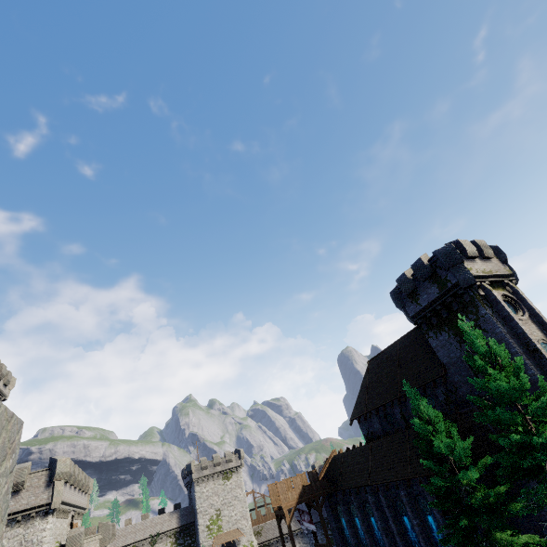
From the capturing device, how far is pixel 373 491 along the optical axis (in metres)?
29.7

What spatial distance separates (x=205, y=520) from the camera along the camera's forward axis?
182 feet

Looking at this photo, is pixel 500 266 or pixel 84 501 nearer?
pixel 500 266

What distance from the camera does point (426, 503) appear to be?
24.5m

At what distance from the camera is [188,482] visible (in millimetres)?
60828

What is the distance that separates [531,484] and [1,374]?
5701 cm

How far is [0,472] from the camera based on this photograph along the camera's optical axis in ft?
6.13

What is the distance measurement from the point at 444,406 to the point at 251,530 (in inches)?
2040

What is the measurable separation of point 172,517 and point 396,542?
4658 centimetres

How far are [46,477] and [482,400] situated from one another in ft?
122

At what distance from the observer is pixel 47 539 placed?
26.3 meters

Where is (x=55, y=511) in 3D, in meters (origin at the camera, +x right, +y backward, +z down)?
(-20.31, -27.60, 22.09)

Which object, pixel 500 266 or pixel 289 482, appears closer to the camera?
pixel 500 266

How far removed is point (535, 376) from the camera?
794 inches

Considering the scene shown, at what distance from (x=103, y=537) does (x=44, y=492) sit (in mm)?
9174

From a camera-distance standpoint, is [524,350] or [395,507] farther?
[395,507]

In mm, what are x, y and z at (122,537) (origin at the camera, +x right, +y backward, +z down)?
(-26469, -52210, 46019)

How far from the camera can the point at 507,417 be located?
15.6m

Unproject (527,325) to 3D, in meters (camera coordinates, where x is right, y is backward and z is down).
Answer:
(19.13, -22.93, 3.90)

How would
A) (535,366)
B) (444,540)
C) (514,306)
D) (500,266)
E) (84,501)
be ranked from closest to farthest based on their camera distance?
(444,540), (535,366), (514,306), (500,266), (84,501)

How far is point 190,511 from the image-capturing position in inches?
2260

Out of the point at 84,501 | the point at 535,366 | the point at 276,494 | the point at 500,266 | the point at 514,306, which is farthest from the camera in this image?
the point at 84,501

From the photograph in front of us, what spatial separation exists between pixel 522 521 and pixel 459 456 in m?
5.49
